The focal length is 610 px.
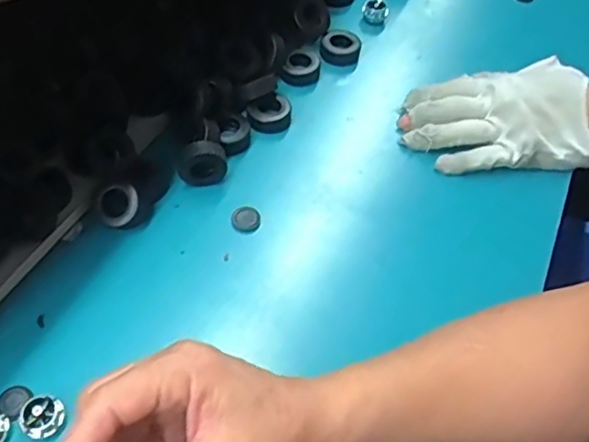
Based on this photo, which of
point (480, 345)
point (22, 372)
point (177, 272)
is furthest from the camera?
point (177, 272)

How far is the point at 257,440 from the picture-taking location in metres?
0.266

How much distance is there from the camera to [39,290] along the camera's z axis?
42.4 cm

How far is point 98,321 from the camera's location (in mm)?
421

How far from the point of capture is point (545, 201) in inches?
20.30

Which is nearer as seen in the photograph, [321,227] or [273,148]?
[321,227]

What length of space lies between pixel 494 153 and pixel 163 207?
0.894 ft

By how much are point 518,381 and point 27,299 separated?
318 mm

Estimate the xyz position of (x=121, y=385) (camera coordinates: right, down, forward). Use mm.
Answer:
(-75, 71, 262)

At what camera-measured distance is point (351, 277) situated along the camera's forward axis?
44.6 centimetres

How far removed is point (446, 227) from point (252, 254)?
0.160 m

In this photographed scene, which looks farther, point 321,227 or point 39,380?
point 321,227

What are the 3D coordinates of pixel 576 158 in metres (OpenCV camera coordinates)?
(0.229, -0.051, 0.512)

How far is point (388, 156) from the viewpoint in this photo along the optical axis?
0.533 meters

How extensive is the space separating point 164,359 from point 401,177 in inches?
11.70

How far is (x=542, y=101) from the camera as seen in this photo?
20.46 inches

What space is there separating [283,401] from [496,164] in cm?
31.6

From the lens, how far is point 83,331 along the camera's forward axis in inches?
16.36

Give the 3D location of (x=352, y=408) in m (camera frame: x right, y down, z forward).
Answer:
(0.028, 0.090, 0.297)

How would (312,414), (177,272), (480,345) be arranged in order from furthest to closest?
(177,272)
(480,345)
(312,414)

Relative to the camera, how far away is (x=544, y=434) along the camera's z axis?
346 mm

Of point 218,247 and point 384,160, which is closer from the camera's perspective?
point 218,247
